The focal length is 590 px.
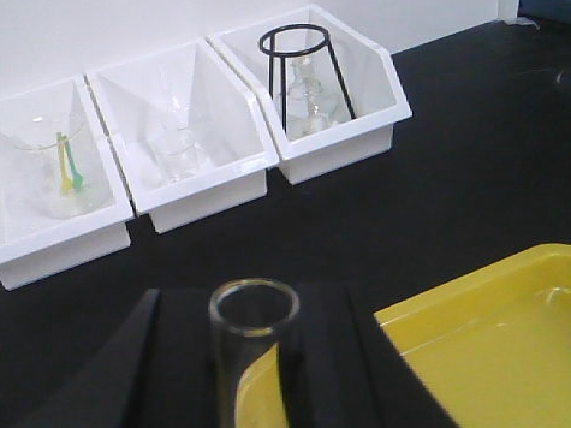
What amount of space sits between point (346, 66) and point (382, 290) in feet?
0.975

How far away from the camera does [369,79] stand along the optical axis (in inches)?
26.31

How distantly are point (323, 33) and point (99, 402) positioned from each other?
630 mm

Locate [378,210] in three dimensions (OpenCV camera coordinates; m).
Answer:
(0.094, -0.003, 0.610)

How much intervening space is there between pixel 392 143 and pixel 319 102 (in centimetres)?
9.8

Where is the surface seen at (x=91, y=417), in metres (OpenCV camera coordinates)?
(-0.024, 0.025, 0.074)

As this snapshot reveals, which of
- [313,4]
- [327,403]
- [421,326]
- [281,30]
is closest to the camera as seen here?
[327,403]

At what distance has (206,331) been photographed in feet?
0.334

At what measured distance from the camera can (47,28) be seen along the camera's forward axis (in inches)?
25.61

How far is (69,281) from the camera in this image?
1.905 ft

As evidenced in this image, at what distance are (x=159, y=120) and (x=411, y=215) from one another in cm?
34.7

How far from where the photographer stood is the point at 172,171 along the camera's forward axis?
0.697 meters

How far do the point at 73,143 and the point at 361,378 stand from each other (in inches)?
22.78

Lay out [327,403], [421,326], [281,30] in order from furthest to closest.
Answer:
[281,30] → [421,326] → [327,403]

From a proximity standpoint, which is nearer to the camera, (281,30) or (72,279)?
(72,279)

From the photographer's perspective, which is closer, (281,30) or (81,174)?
(81,174)

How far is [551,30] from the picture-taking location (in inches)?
33.79

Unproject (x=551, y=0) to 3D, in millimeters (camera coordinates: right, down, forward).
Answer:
(373, -301, 851)

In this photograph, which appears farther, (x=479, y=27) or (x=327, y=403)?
(x=479, y=27)

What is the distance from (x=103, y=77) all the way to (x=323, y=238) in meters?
0.336

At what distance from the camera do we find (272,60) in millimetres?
642

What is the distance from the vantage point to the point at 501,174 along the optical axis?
2.071 feet

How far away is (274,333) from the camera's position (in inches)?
3.90
